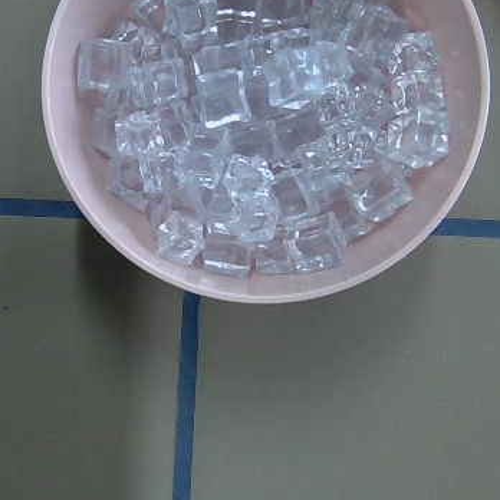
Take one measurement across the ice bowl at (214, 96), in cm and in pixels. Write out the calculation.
Actual span ≈ 20.4 cm
Endpoints: (42, 96), (489, 96)
Span in the image = 489 - 42 = 447 px
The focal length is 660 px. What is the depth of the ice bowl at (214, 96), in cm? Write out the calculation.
Depth = focal length * actual span / span in the image = 660 * 20.4 / 447 = 30.1 cm
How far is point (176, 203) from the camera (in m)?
0.339
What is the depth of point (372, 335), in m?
0.385
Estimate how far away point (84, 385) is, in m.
0.389
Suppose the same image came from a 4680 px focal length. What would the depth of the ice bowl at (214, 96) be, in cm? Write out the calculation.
Depth = focal length * actual span / span in the image = 4680 * 20.4 / 447 = 213.6 cm
